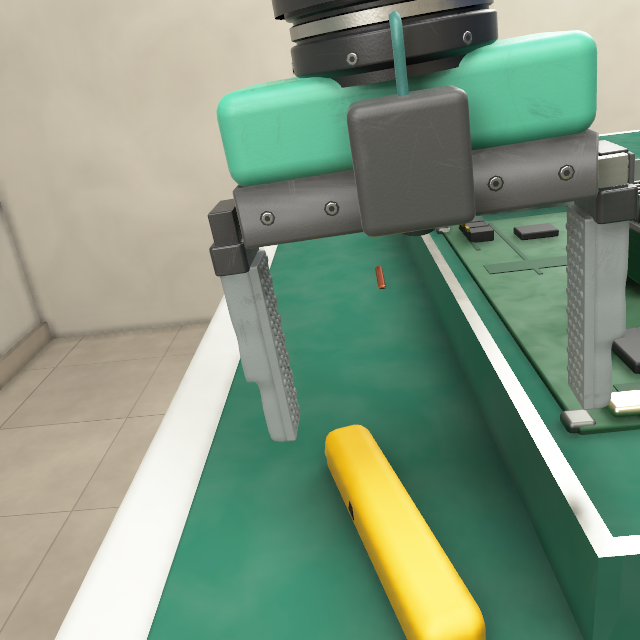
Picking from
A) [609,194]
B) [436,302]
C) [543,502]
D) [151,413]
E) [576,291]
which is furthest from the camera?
[151,413]

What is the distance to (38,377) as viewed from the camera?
2229 mm

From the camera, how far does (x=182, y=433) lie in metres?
0.395

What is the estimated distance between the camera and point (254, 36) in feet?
6.854

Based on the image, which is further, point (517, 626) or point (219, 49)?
point (219, 49)

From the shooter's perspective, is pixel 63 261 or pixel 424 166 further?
pixel 63 261

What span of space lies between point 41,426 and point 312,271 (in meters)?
1.559

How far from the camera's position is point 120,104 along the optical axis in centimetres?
219.0

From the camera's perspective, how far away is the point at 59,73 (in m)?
2.154

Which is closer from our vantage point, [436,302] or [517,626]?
[517,626]

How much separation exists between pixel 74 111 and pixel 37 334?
0.888 m

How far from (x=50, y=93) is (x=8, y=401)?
1.101m

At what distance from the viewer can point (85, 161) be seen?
89.49 inches

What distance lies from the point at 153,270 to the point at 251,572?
7.476ft

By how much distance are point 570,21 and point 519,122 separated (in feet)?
7.333

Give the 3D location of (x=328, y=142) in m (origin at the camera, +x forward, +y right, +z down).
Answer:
(0.182, 0.003, -0.053)

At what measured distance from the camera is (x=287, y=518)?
0.299m

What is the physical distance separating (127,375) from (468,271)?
178.6 cm

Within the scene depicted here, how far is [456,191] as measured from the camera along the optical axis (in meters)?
0.164

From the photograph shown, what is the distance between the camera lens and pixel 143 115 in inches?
86.70

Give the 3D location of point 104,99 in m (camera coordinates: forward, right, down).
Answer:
(2.184, -0.775, -0.793)

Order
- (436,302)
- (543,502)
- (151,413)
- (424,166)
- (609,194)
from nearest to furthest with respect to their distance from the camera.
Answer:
(424,166) → (609,194) → (543,502) → (436,302) → (151,413)

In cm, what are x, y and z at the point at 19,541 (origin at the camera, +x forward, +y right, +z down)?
(140.9, -69.7, 51.3)
